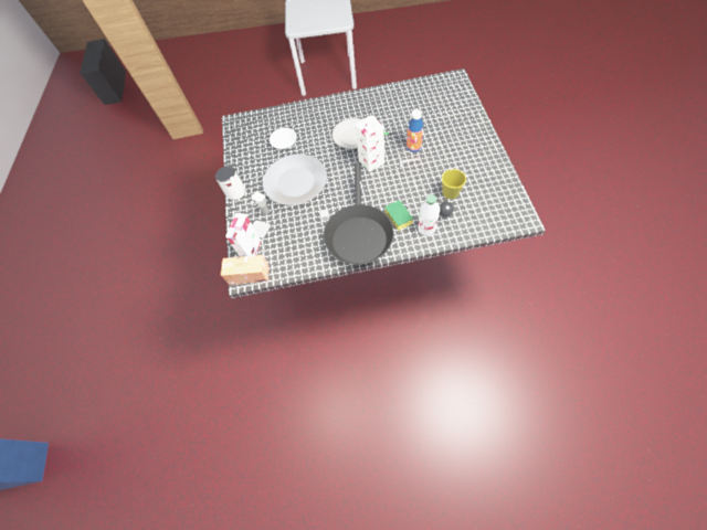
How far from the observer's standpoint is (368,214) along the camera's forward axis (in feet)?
4.56

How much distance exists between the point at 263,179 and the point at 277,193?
0.282ft

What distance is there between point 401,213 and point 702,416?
164.8 centimetres

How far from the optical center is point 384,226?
1.36 metres

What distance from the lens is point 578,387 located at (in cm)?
182.0

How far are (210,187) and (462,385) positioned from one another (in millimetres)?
1948

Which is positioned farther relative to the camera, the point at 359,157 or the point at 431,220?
the point at 359,157

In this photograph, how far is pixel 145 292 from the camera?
2.24 meters

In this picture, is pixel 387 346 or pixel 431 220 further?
pixel 387 346

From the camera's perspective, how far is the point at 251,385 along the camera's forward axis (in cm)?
194.4

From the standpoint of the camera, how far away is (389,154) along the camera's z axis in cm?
153.5

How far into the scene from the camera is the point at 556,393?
1814 mm

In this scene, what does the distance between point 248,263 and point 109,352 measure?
134.2 cm

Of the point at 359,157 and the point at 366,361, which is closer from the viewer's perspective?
the point at 359,157

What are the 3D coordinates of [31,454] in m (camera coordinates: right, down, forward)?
(-1.472, 0.866, 1.788)

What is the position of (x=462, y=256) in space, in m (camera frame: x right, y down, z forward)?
(0.607, -0.046, 2.181)

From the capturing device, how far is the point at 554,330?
1949mm
